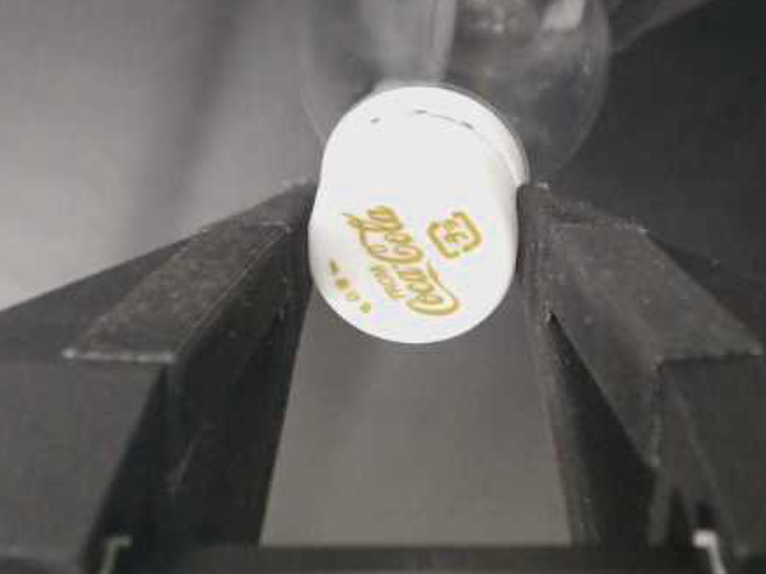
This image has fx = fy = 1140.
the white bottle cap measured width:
1.1 inches
